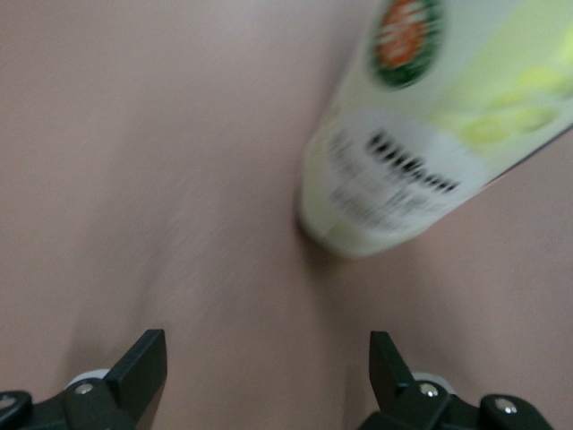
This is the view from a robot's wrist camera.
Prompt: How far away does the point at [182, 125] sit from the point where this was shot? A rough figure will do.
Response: 0.20 m

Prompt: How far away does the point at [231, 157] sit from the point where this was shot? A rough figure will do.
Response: 0.20 m

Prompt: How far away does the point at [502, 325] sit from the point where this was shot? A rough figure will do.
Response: 0.20 m

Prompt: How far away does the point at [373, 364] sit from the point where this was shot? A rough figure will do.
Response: 0.14 m

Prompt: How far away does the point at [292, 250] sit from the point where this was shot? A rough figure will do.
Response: 0.18 m

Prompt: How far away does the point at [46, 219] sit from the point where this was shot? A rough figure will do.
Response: 0.16 m

